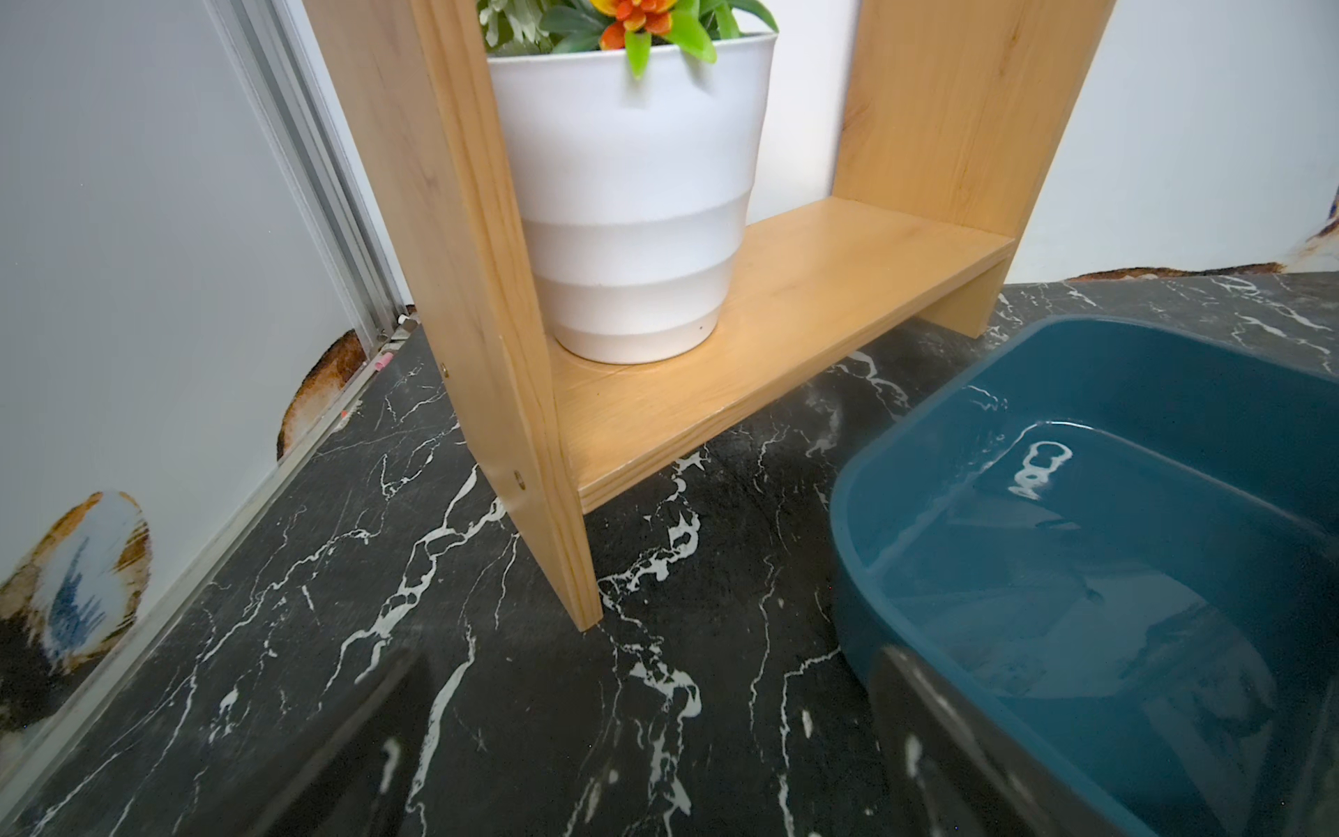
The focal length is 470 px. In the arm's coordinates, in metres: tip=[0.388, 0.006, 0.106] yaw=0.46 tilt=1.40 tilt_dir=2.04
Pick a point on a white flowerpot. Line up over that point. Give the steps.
White flowerpot: at (623, 217)
Going straight down, the gripper lands at: (669, 828)
Error right in the image ~ -0.009 m
Error up in the image ~ 0.129 m
Image right, in the arm's axes = (cos(yaw), sin(yaw)) = (cos(0.46), sin(0.46)) = (0.896, 0.444)
Image up, in the arm's axes = (-sin(yaw), cos(yaw)) = (-0.444, 0.896)
Move = error right * image right + error up * image up = -0.009 * (0.896, 0.444) + 0.129 * (-0.444, 0.896) = (-0.065, 0.112) m
Target = tip + move = (0.388, 0.006) + (-0.065, 0.112) = (0.323, 0.118) m
Distance to move = sqrt((-0.065)**2 + 0.112**2) = 0.129 m
Lined up before the move (within 0.02 m)? 0.129 >= 0.02, so no
